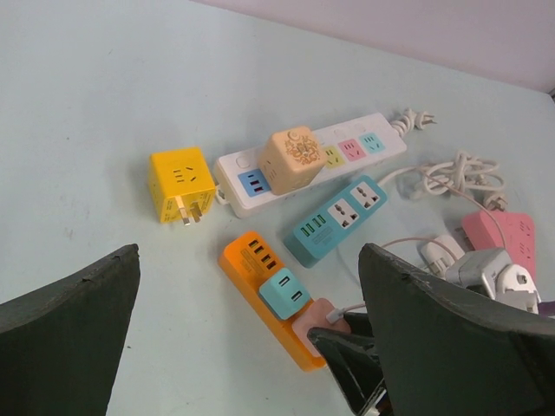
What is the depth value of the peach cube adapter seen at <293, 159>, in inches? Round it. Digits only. 16
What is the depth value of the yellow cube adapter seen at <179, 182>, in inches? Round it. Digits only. 15
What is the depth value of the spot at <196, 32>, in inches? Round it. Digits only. 24
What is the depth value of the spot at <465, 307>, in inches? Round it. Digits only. 3
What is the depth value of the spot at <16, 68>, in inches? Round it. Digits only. 18
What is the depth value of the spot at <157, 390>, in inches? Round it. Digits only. 13
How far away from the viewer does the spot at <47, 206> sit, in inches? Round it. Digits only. 15
